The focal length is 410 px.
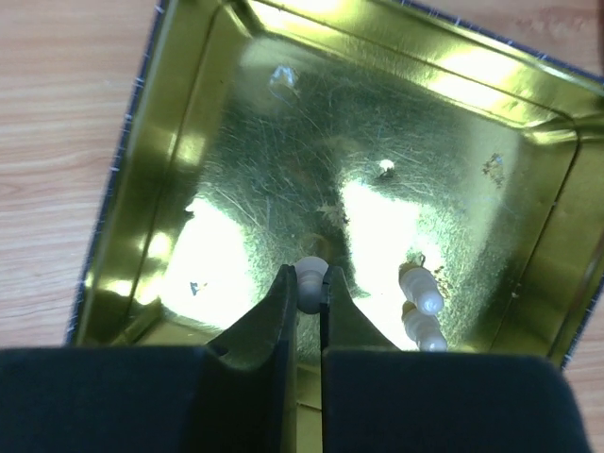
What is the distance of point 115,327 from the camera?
18.0 cm

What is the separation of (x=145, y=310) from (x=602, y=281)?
0.187m

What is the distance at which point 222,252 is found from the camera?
190 millimetres

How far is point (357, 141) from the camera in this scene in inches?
6.96

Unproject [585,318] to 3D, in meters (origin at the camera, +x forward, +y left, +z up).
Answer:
(0.132, -0.098, -0.032)

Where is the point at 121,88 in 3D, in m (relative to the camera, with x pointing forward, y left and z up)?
(0.185, 0.080, 0.061)

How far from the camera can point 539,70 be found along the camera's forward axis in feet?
0.427

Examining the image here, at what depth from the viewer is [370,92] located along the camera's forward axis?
0.173m

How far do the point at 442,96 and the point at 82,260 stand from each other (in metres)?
0.181

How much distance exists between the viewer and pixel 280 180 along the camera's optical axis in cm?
18.2

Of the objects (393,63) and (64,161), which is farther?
(64,161)

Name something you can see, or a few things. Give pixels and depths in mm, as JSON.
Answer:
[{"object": "shiny gold rectangular metal tin", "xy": [171, 122], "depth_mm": 166}]

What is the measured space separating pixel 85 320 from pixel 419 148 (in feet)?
0.484

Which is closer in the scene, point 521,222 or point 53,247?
point 521,222

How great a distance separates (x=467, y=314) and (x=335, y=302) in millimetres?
109

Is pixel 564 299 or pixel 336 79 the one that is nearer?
pixel 564 299

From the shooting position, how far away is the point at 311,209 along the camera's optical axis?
0.183 metres

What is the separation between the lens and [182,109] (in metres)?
0.174
